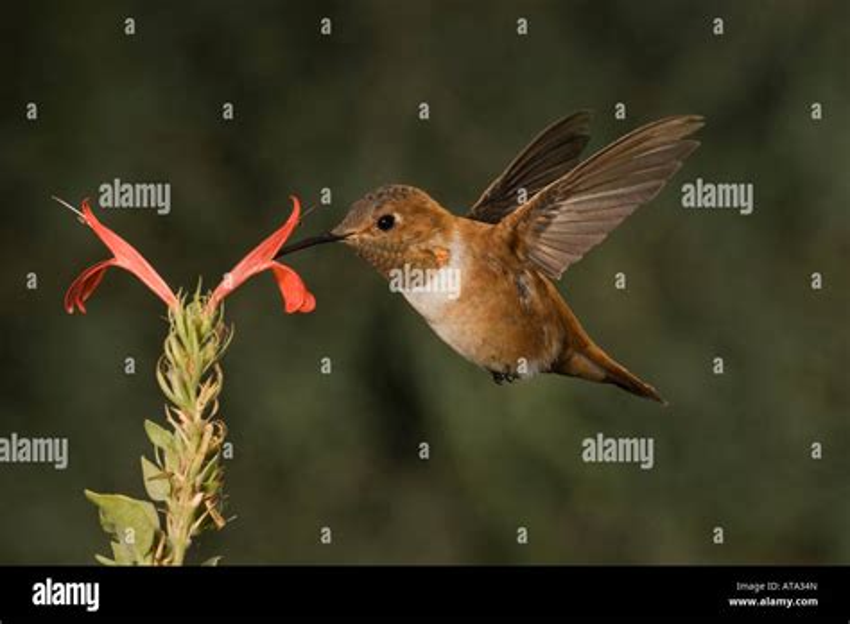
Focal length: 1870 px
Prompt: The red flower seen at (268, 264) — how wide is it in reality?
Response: Roughly 0.5 in.

